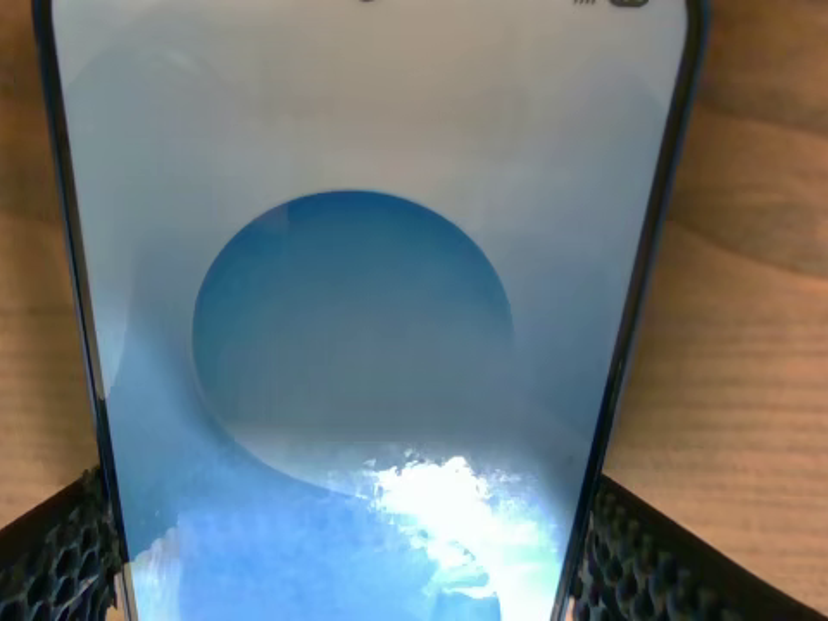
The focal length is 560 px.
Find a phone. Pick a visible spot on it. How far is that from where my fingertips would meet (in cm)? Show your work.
Where the fingertips would meet: at (343, 509), depth ≈ 9.5 cm
Phone: at (366, 171), depth ≈ 6.9 cm
Ahead = object depth - fingertip depth = 6.9 - 9.5 = -2.6 cm
Right of the fingertips ≈ 0.3 cm
Down from the fingertips ≈ -5.1 cm
Straight-line distance = sqrt(ahead^2 + right^2 + down^2) = sqrt((-2.6)^2 + 0.3^2 + (-5.1)^2) = 5.7 cm
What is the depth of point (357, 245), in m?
0.073
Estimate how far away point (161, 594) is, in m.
0.095
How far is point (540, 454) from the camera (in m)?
0.083
